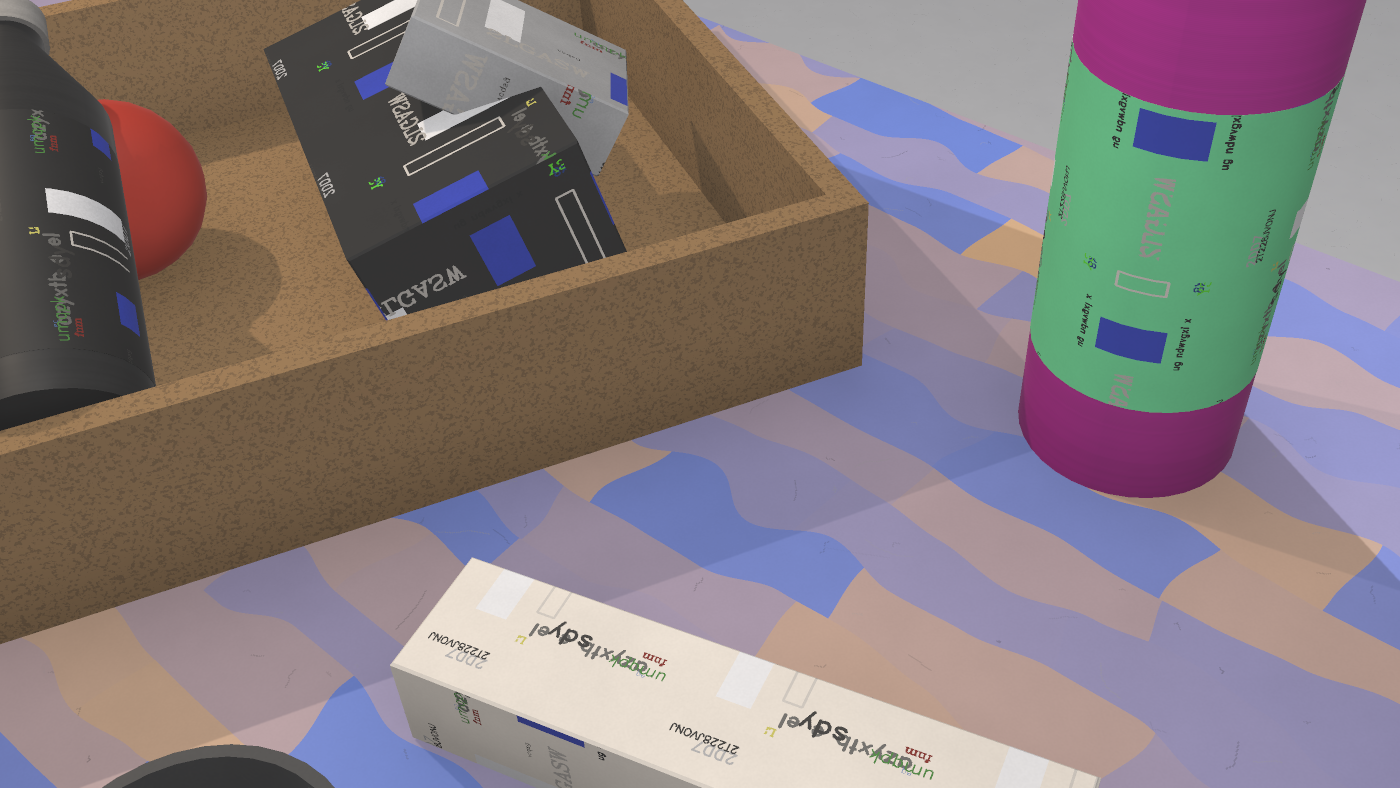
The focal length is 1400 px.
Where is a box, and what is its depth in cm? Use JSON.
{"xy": [512, 61], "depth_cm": 52.0}
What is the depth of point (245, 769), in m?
0.293
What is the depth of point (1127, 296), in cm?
42.6
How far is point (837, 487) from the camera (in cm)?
48.9
